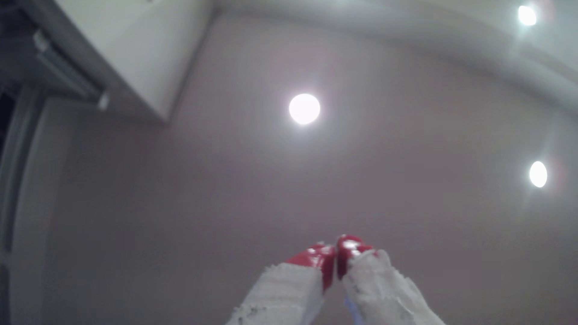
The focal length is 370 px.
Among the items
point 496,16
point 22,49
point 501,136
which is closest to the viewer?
point 22,49

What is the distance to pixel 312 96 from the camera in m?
1.09

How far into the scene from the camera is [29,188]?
2.898 ft

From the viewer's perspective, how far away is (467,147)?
1.05 meters

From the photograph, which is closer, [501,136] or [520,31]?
[520,31]

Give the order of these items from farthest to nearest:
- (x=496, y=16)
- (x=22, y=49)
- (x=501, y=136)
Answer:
(x=501, y=136)
(x=496, y=16)
(x=22, y=49)

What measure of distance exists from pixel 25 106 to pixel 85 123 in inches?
11.58

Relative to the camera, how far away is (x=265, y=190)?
1.02 metres

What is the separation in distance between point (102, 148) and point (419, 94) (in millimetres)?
1031

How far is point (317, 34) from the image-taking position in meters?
1.14

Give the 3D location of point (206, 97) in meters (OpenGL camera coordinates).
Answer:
(-0.295, 0.222, -1.087)

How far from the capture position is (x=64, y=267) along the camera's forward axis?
0.96 metres

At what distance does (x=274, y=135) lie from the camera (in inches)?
41.73

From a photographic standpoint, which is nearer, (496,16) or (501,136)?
(496,16)

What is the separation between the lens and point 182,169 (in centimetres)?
103.7

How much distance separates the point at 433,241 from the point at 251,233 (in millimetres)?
514

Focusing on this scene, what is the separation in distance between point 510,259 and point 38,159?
1564mm

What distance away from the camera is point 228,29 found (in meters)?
1.15

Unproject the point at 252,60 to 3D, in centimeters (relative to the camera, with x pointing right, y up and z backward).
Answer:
(-16.2, 34.5, -111.6)

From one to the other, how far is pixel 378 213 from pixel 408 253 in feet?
0.48

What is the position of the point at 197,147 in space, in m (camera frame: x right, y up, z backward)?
(-0.311, 0.067, -1.051)

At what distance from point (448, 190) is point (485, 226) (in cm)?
17.1

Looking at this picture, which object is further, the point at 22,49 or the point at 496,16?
the point at 496,16
